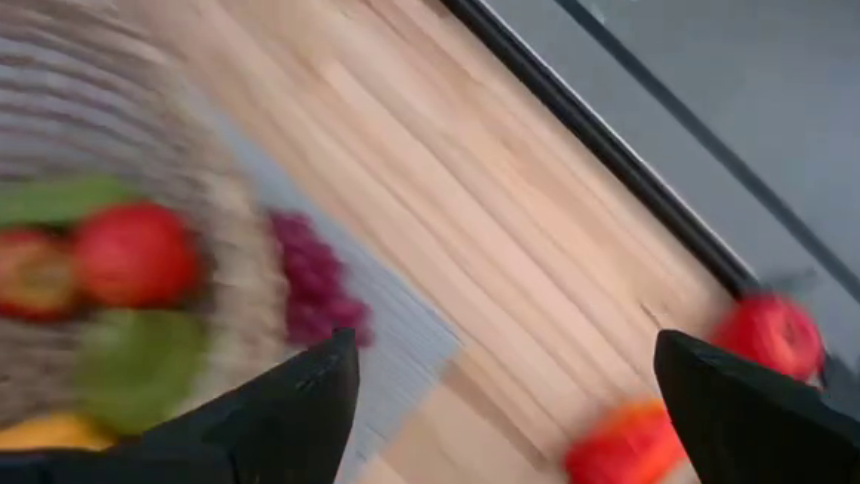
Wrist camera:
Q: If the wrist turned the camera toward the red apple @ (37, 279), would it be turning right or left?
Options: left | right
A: left
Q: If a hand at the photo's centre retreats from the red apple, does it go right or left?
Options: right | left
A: right
